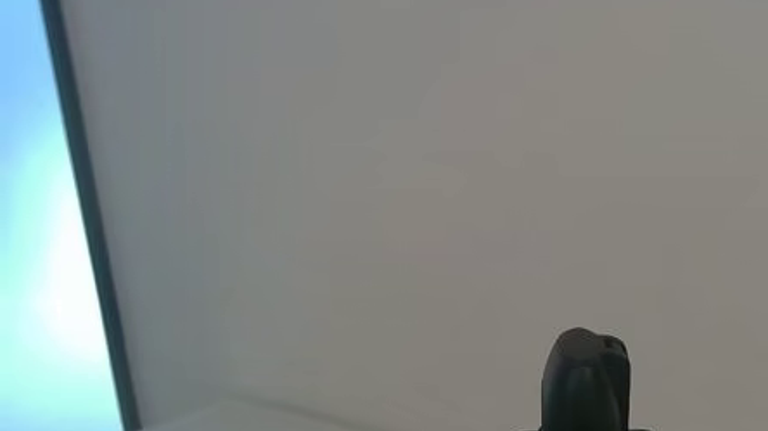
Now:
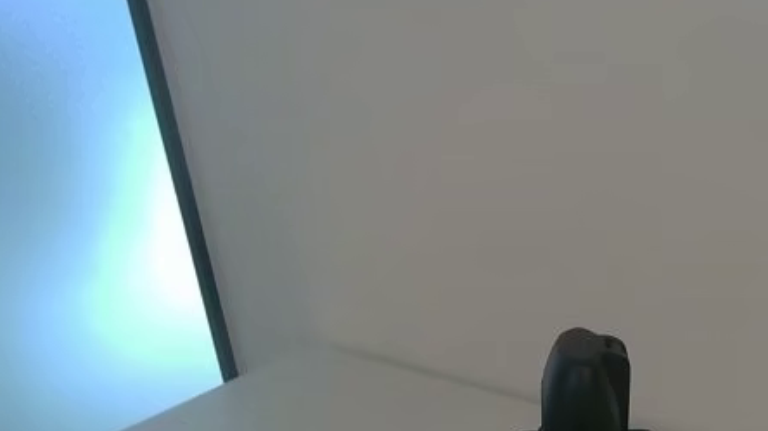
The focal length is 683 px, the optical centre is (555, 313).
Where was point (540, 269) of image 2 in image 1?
[462, 321]
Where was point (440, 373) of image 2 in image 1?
[359, 420]
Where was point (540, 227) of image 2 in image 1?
[464, 282]
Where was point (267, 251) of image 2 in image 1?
[181, 296]
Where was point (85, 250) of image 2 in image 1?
out of view
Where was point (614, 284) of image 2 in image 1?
[533, 337]
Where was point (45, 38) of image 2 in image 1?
out of view
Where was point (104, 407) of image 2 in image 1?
out of view
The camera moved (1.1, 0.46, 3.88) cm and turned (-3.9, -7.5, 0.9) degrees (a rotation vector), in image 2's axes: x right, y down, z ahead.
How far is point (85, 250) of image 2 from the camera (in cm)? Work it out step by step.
Match in image 1: out of view, so can't triangulate
Estimated depth ≈ 89.6 cm
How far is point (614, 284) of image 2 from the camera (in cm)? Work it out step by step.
Match in image 1: (533, 337)
Lens distortion: small
With the camera's turn undone = (533, 337) rotated by (3.9, 7.5, -0.9) degrees = (623, 290)
Parallax in x = 623 - 614 = 9 px, too small to triangulate
Estimated depth ≈ 61.2 cm
